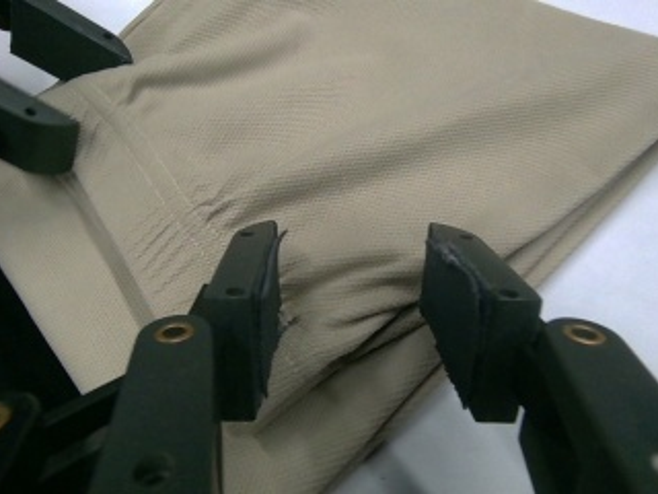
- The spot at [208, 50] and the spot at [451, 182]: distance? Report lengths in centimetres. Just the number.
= 11.8
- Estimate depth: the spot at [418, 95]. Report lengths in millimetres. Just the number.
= 161
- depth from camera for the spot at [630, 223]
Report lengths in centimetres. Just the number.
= 13.2
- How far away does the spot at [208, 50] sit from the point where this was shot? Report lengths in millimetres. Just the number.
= 184
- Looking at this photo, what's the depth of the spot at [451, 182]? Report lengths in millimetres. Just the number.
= 132
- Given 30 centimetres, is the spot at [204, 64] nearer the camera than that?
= yes
